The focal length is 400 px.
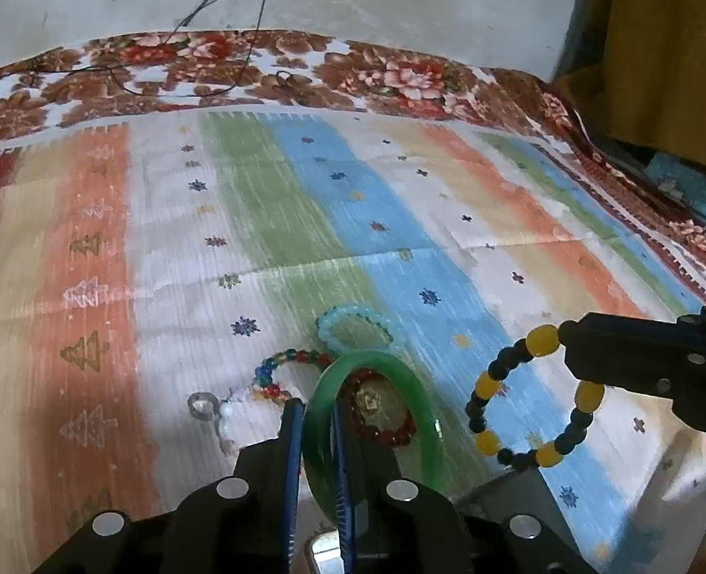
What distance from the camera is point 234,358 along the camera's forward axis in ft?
0.946

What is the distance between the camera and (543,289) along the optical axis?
462 mm

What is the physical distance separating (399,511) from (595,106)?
1.517m

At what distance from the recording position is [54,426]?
20.3cm

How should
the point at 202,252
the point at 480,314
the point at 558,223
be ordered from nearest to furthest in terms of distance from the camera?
1. the point at 202,252
2. the point at 480,314
3. the point at 558,223

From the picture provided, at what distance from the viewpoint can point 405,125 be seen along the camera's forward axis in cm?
77.4

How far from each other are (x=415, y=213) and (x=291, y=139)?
9.30 inches

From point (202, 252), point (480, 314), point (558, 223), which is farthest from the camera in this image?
point (558, 223)

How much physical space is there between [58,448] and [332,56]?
3.260ft

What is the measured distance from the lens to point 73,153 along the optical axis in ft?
1.474

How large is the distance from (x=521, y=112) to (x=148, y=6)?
109.9 centimetres

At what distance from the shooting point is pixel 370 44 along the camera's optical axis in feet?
3.200

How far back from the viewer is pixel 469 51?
113.6 cm

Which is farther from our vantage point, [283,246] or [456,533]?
[283,246]

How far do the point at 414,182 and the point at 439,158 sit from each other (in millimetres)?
142

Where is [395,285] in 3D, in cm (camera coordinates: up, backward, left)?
(0.2, -39.8, -4.3)

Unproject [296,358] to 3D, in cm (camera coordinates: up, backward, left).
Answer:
(-5.5, -30.3, 4.4)

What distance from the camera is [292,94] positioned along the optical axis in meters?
0.765

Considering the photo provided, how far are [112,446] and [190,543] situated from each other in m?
0.206

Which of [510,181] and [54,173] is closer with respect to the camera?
[54,173]

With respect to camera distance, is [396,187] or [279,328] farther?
[396,187]

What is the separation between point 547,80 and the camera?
4.290ft

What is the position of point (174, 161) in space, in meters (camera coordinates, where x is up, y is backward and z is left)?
(0.174, -0.480, 0.235)
